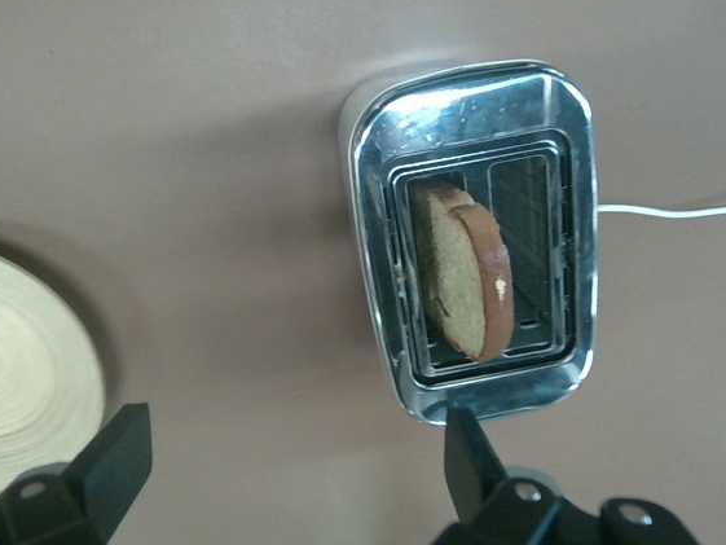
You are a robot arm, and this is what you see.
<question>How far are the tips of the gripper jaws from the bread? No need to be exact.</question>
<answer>16cm</answer>
